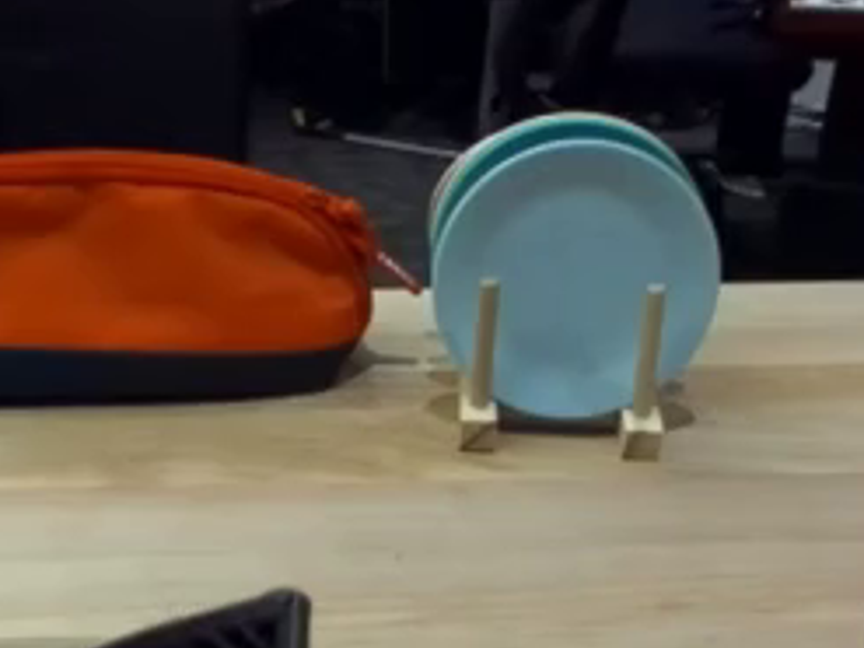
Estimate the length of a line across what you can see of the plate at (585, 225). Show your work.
True size ≈ 11.4 cm
Edge pixels: (446, 342), (706, 212)
Size in pixels = √((706 - 446)² + (342 - 212)²) = 291 px
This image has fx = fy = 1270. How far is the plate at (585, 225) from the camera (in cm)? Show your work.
Distance from the camera = focal length × true size / size in pixels = 1270 × 11.4 / 291 = 49.8 cm
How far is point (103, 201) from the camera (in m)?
0.546
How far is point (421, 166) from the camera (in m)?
3.302
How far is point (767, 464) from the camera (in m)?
0.532
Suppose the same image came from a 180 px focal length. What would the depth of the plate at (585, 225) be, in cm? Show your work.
Distance from the camera = focal length × true size / size in pixels = 180 × 11.4 / 291 = 7.1 cm
